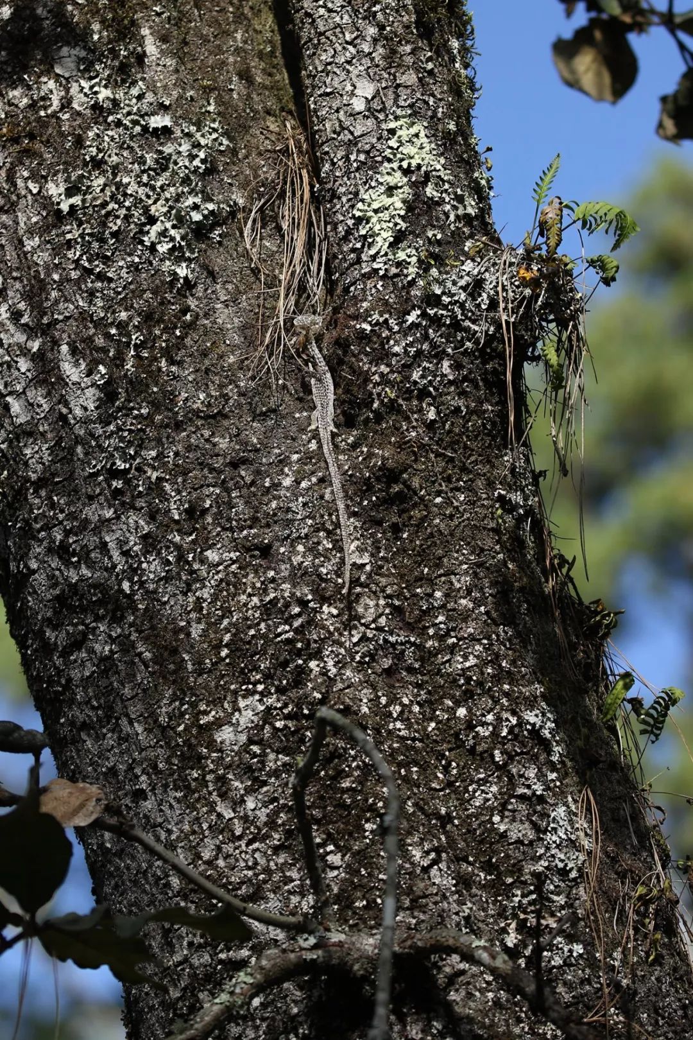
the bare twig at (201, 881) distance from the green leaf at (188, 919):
2 cm
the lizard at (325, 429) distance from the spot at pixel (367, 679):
19 cm
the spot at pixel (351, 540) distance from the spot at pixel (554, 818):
22 cm
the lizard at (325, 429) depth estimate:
100 cm
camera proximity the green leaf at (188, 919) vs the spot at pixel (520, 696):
The green leaf at (188, 919)
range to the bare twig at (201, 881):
79 cm
